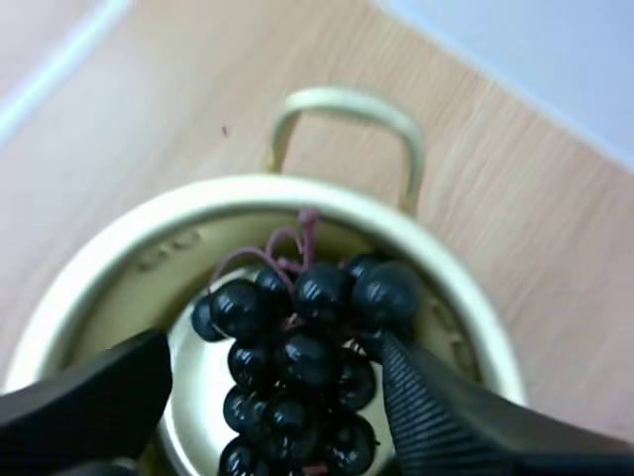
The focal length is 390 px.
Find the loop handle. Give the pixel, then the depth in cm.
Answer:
(342, 99), 25.0 cm

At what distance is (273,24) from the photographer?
26.5cm

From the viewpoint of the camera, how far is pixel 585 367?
8.34 inches

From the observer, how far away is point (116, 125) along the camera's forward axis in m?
0.250

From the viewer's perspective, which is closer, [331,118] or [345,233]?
[345,233]

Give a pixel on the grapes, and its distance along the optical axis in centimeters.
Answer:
[297, 362], 12.4 centimeters

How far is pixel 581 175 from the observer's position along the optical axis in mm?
237

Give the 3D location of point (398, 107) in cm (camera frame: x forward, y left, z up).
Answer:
(25.0, -5.1, 8.7)

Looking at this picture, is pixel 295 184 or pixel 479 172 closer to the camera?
pixel 295 184

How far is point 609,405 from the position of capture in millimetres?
207

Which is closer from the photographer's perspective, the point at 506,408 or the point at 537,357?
the point at 506,408

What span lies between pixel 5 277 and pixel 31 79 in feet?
0.441

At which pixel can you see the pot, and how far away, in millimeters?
(328, 193), 158 millimeters

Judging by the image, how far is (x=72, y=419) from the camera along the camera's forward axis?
7.4 cm

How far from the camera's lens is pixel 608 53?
0.255m

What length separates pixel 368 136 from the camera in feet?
0.806

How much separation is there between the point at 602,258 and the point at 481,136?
0.334 ft

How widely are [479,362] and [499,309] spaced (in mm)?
83

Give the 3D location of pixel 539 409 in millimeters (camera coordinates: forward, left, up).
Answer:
(207, -119, -91)
